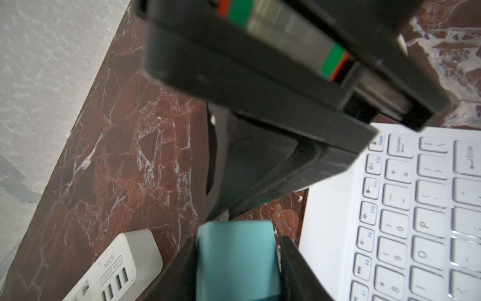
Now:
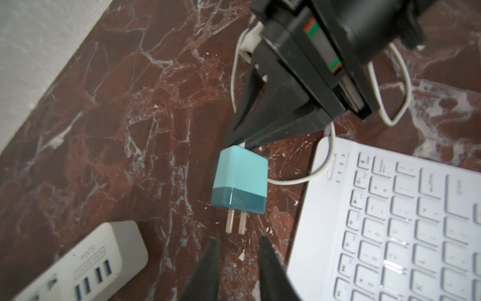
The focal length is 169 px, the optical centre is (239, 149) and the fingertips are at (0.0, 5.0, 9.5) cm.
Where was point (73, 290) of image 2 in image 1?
[100, 295]
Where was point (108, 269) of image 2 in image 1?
[125, 276]
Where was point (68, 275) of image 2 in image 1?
[95, 282]
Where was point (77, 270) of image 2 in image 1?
[102, 277]
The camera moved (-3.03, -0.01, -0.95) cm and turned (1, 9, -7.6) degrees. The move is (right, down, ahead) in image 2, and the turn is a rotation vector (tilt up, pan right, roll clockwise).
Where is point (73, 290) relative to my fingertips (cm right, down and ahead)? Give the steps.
Same point in image 1: (100, 295)
Lens distortion: small
With the camera's turn undone = (100, 295) rotated by (-1, -9, 7.6) degrees = (22, 301)
Parallax in x = 22 − 73 = -51 px
Pixels from centre = 22 − 239 = -217 px
Depth = (focal length × move right − pixels from centre × move ahead) ÷ parallax = (169 × (-3.03) − (-217) × (-0.95)) ÷ (-51) = (-512.07 − 206.15) ÷ (-51) = -718.22 ÷ (-51) = 14.1 cm
Right of the camera ≈ -13.9 cm
Down from the camera ≈ 11.0 cm
From the fingertips = (right, down, depth) − fingertips = (-13.9, 11.0, 14.1) − (0.0, 5.0, 9.5) = (-13.9, 6.0, 4.6) cm
Between the fingers? no
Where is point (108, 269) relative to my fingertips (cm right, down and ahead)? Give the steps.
Same point in image 1: (125, 276)
Lens distortion: small
With the camera's turn undone = (125, 276) rotated by (-1, -9, 7.6) degrees = (60, 279)
Parallax in x = 60 − 108 = -48 px
Pixels from centre = 60 − 239 = -179 px
Depth = (focal length × move right − pixels from centre × move ahead) ÷ parallax = (169 × (-3.03) − (-179) × (-0.95)) ÷ (-48) = (-512.07 − 170.05) ÷ (-48) = -682.12 ÷ (-48) = 14.2 cm
Right of the camera ≈ -11.1 cm
Down from the camera ≈ 9.4 cm
From the fingertips = (right, down, depth) − fingertips = (-11.1, 9.4, 14.2) − (0.0, 5.0, 9.5) = (-11.1, 4.4, 4.7) cm
Between the fingers? no
